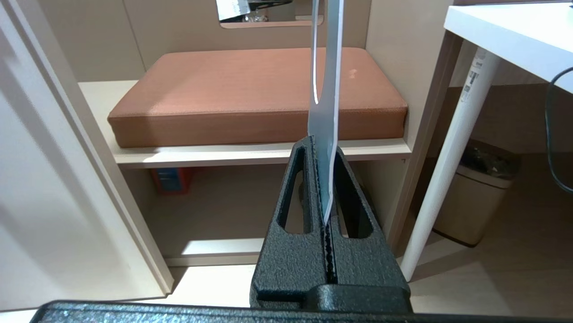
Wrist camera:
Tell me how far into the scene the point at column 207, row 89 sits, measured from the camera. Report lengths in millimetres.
It's roughly 720 mm from the lens.
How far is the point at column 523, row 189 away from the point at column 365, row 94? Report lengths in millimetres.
Roughly 924 mm in a straight line.
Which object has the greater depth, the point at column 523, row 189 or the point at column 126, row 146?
Looks like the point at column 523, row 189.
